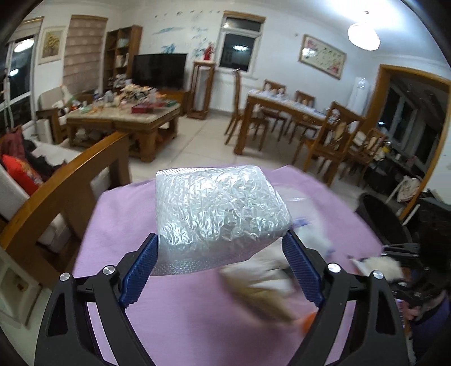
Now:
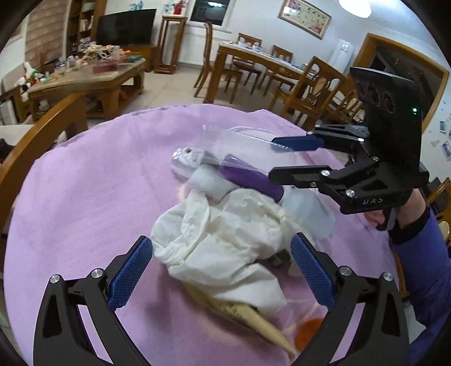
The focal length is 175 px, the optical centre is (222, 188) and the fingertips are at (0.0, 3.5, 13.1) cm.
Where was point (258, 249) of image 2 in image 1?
[279, 261]
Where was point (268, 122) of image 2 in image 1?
[290, 178]
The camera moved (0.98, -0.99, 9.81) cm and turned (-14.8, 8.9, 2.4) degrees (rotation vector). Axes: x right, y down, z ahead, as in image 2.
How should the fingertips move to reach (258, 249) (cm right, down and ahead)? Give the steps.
Match in image 1: (279, 261)
Lens distortion: too large to triangulate
Depth ≈ 11.2 cm
Right of the camera ≈ 2.5 cm
Down from the camera ≈ 4.1 cm
Offset = (right, down, depth) - fingertips = (2.5, 4.1, 11.2) - (0.0, 3.5, 13.1) = (2.5, 0.6, -1.9) cm
Between the fingers? maybe
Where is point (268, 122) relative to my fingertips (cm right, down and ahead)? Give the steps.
Match in image 1: (290, 178)
Lens distortion: small
With the camera's turn undone = (290, 178) rotated by (14.8, -8.9, -2.4) degrees = (261, 130)
Parallax in y = 130 - 122 = 8 px, too small to triangulate
Depth ≈ 29.3 cm
Right of the camera ≈ 8.3 cm
Down from the camera ≈ -12.0 cm
Offset = (right, down, depth) - fingertips = (8.3, -12.0, 29.3) - (0.0, 3.5, 13.1) = (8.3, -15.5, 16.2) cm
Between the fingers? no
